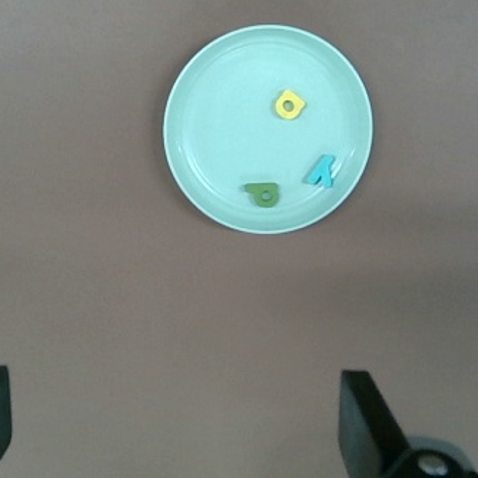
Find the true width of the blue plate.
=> 7.7 inches
